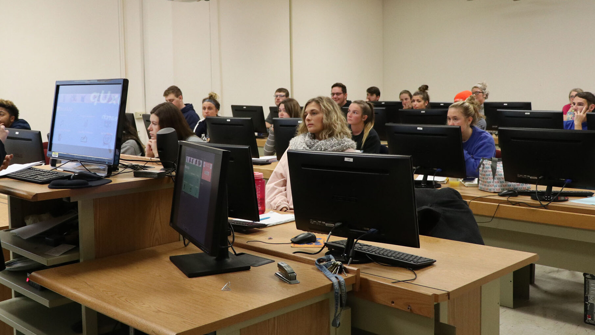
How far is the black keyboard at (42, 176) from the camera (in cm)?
250.4
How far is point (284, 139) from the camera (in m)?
5.027
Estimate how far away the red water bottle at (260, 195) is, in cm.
311.7
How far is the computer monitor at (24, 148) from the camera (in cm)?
356.6
